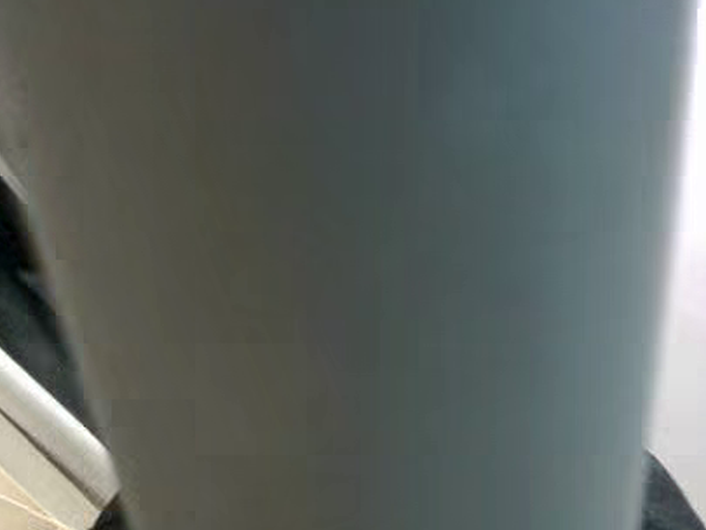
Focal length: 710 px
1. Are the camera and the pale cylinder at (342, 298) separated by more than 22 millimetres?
Yes.
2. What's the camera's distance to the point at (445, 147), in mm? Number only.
43
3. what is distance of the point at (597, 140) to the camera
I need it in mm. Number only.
45
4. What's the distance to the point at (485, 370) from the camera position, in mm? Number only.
49
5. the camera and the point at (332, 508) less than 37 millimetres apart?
No.
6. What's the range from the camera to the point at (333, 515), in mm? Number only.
53
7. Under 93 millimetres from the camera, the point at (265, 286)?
Yes.
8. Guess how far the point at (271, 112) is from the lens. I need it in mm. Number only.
43
